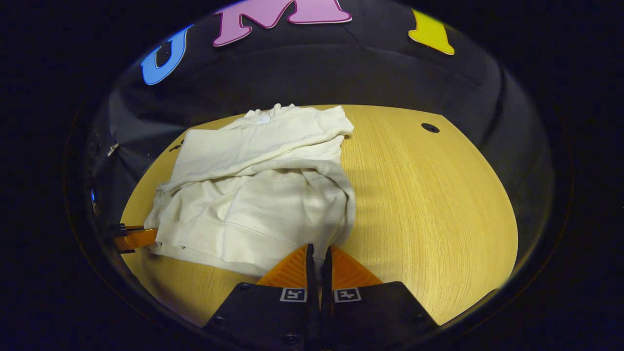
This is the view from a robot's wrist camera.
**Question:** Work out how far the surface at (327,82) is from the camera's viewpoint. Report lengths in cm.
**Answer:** 35.8 cm

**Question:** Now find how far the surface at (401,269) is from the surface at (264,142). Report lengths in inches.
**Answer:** 13.3 in

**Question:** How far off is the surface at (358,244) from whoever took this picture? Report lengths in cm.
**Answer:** 16.0 cm

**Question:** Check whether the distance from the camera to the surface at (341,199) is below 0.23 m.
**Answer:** yes

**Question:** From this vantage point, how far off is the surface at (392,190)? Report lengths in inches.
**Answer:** 8.1 in

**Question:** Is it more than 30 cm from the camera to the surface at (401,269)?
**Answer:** no

